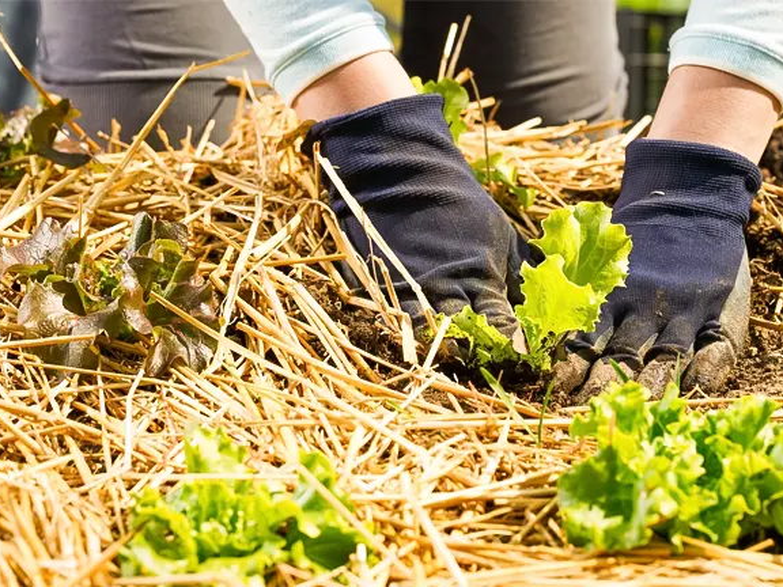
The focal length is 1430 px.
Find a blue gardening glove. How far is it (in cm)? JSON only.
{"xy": [674, 272], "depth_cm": 101.6}
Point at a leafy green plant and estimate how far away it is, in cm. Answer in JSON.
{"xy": [693, 472], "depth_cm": 78.4}
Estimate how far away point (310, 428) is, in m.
0.895
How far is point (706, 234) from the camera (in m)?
1.036
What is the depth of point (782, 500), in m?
0.802
